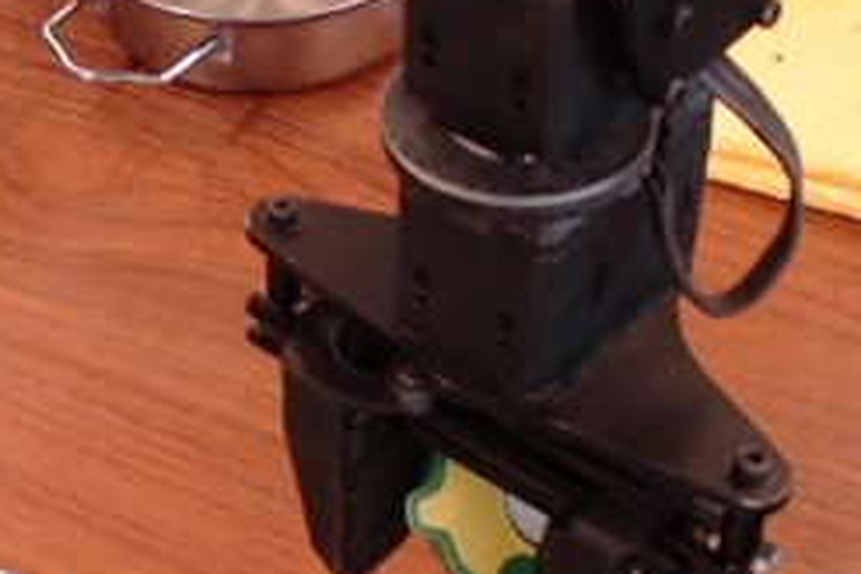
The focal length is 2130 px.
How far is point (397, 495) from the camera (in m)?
0.383
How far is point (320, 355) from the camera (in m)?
0.355
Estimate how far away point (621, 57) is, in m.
0.292
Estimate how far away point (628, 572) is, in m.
0.323
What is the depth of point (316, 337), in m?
0.358
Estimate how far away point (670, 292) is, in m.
0.346
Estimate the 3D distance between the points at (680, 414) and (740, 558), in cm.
2.3
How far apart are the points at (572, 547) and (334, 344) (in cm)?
5.5
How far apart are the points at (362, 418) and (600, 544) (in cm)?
5.0
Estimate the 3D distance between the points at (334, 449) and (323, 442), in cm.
0.2
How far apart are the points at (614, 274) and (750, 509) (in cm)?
4.1
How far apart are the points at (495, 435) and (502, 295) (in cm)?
3.9
